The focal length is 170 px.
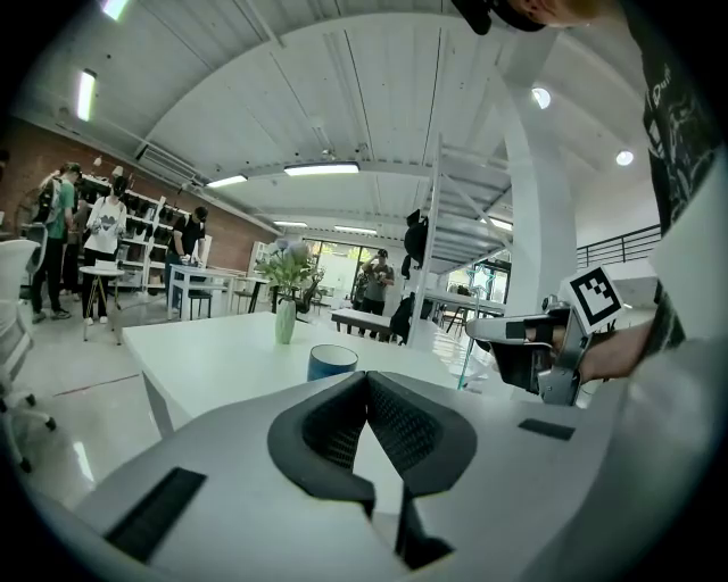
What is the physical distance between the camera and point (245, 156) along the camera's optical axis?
3.076 metres

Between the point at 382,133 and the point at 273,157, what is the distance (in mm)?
2693

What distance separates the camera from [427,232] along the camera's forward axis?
3.839 ft

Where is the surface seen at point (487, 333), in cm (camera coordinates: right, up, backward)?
(14.2, -5.0, -17.4)

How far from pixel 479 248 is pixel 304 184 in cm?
485.4

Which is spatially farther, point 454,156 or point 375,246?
point 375,246

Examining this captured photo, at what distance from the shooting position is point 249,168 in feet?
11.880

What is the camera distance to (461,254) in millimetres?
2107

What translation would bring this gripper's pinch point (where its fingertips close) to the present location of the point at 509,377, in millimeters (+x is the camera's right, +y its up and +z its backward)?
(170, -56, -54)

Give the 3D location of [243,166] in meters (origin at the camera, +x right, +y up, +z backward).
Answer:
(-3.395, 3.462, -3.525)

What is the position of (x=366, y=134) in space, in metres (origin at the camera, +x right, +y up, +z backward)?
(0.008, 2.800, -2.434)

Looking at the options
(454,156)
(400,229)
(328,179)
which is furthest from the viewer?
(400,229)

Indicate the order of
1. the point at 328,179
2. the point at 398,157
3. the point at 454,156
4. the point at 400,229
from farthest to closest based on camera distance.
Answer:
the point at 400,229 → the point at 328,179 → the point at 398,157 → the point at 454,156

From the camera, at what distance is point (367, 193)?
4546mm

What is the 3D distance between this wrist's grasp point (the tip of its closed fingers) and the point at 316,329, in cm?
79.0

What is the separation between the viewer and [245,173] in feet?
11.934

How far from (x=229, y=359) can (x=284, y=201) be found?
6.827 m

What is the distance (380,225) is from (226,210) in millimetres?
5978

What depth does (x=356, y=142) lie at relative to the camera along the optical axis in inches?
104.94

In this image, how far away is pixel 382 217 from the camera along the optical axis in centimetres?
571.7

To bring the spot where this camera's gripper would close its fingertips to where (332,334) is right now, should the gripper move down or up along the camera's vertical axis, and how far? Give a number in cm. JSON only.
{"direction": "down", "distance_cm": 15.8}

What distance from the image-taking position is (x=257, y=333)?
591 millimetres

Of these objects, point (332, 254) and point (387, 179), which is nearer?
point (387, 179)

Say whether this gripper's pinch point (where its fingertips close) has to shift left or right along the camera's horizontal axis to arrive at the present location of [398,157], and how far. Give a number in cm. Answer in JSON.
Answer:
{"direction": "right", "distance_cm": 64.9}

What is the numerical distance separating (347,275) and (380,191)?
288.0 cm

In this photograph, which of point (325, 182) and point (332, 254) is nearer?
point (325, 182)

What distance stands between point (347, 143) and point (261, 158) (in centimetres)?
233.6
